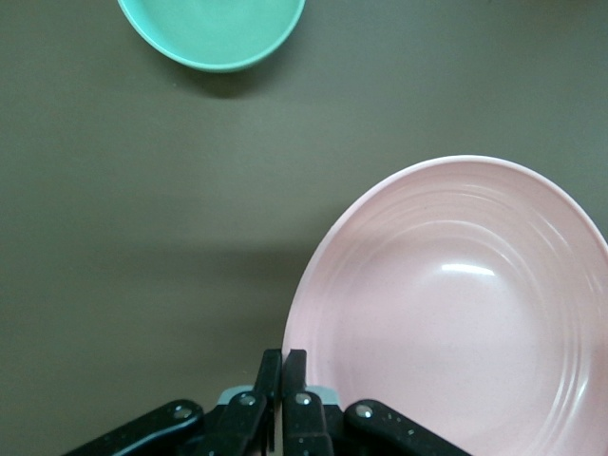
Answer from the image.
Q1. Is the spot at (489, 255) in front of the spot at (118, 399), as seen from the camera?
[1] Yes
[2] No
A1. 1

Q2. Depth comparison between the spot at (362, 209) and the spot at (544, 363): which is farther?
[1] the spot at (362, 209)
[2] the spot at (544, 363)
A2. 2

